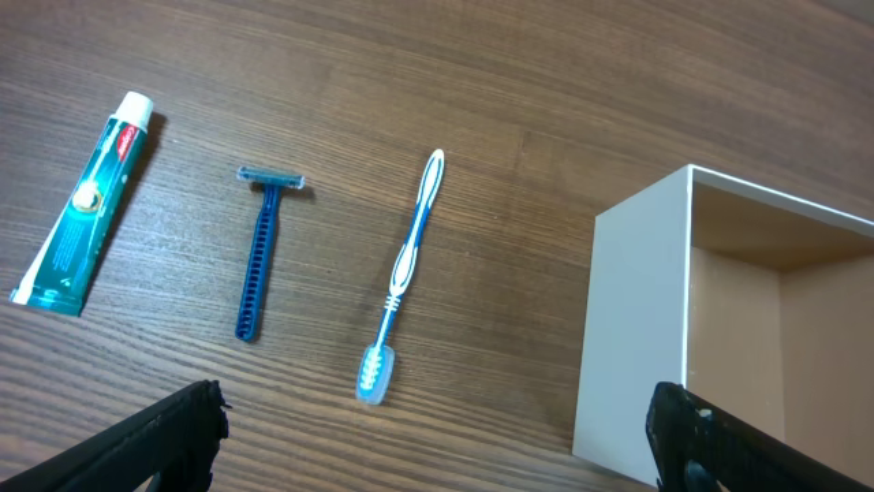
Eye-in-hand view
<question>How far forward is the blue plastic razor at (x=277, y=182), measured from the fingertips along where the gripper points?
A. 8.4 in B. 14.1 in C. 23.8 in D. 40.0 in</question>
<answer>A. 8.4 in</answer>
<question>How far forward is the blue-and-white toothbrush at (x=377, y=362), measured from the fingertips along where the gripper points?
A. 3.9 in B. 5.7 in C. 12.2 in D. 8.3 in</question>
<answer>B. 5.7 in</answer>
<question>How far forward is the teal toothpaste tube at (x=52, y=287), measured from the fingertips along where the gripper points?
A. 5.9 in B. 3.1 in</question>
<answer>A. 5.9 in</answer>
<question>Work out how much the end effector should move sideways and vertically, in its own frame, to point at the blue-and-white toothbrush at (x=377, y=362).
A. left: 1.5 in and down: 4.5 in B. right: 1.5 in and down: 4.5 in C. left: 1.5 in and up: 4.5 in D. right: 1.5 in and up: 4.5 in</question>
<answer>A. left: 1.5 in and down: 4.5 in</answer>
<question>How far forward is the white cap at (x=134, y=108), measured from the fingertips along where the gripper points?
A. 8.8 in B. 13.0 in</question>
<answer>A. 8.8 in</answer>
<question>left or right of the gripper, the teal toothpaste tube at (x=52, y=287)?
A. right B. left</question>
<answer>B. left</answer>
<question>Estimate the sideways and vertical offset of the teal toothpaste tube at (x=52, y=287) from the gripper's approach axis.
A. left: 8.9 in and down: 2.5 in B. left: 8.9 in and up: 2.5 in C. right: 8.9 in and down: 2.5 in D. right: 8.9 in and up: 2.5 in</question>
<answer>A. left: 8.9 in and down: 2.5 in</answer>
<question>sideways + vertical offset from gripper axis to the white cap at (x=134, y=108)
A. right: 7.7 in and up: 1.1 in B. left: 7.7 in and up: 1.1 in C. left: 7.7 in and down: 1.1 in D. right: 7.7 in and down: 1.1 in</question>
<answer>B. left: 7.7 in and up: 1.1 in</answer>
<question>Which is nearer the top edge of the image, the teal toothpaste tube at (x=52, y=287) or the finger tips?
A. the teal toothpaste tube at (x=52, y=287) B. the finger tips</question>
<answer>A. the teal toothpaste tube at (x=52, y=287)</answer>
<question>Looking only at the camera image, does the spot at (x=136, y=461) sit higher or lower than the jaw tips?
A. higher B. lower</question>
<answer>B. lower</answer>
